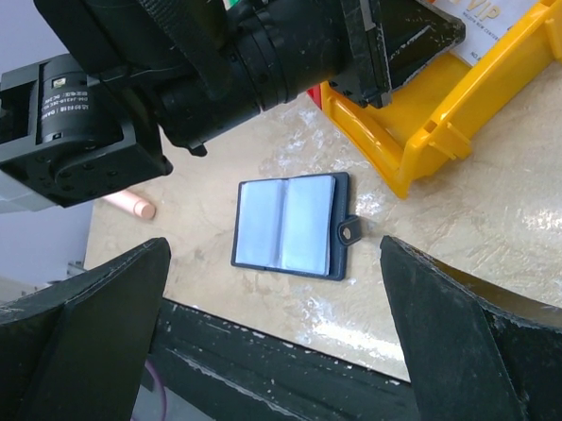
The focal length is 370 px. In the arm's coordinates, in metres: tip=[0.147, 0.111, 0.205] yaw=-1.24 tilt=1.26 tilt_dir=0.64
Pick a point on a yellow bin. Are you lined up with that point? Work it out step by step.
Yellow bin: at (536, 42)
Where the gripper would land if lowered straight down: (448, 270)
Error right in the image ≈ 0.087 m
Error up in the image ≈ 0.125 m
Image right, in the arm's axes = (cos(yaw), sin(yaw)) = (cos(-1.24), sin(-1.24)) = (0.325, -0.946)
Image up, in the arm's axes = (-sin(yaw), cos(yaw)) = (0.946, 0.325)
Move = error right × image right + error up × image up = 0.087 × (0.325, -0.946) + 0.125 × (0.946, 0.325) = (0.147, -0.042) m
New position = tip + move = (0.147, 0.111) + (0.147, -0.042) = (0.294, 0.069) m
Length of the move = √(0.147² + (-0.042)²) = 0.153 m
Lined up (within 0.02 m)? 0.153 ≥ 0.02, so no
